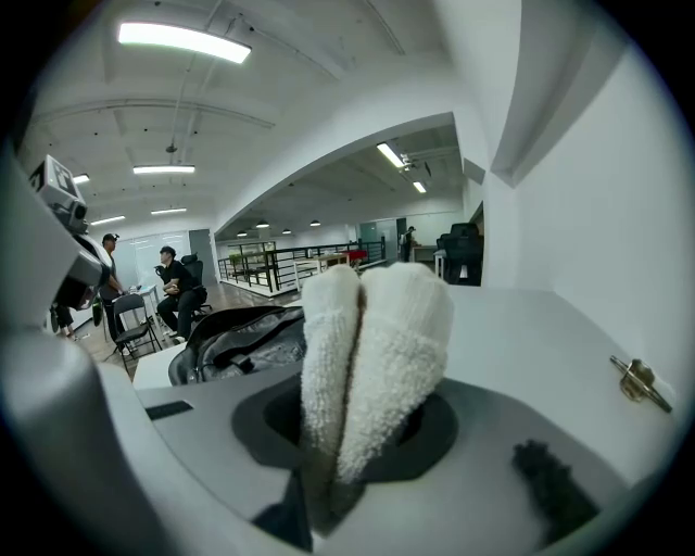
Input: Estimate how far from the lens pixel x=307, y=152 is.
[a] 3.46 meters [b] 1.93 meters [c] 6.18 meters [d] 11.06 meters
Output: [b] 1.93 meters
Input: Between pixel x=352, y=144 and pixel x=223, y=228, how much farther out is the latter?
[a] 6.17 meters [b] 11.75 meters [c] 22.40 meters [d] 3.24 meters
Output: [d] 3.24 meters
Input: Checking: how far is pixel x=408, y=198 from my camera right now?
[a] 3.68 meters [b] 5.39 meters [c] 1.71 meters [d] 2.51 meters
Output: [b] 5.39 meters
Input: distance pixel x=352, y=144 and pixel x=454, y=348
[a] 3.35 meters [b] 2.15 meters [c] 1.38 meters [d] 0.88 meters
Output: [b] 2.15 meters
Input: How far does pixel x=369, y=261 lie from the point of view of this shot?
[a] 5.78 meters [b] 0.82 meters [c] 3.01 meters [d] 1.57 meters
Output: [a] 5.78 meters
